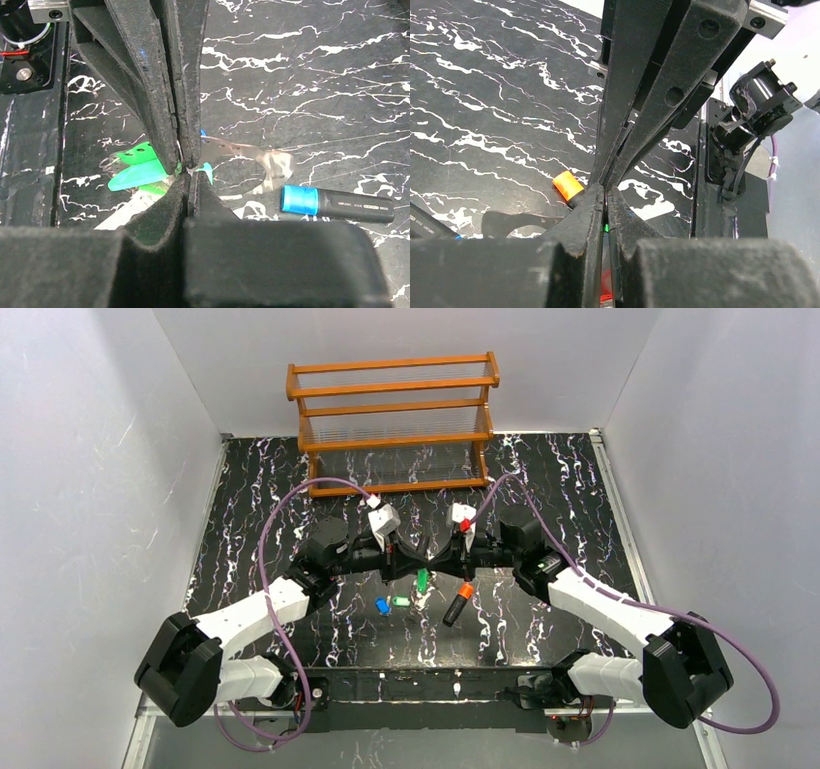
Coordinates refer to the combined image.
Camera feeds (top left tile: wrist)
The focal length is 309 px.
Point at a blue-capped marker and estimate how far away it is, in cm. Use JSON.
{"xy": [336, 203], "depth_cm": 29.4}
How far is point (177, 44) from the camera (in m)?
0.11
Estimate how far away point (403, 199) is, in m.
0.31
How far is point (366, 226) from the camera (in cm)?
29.7
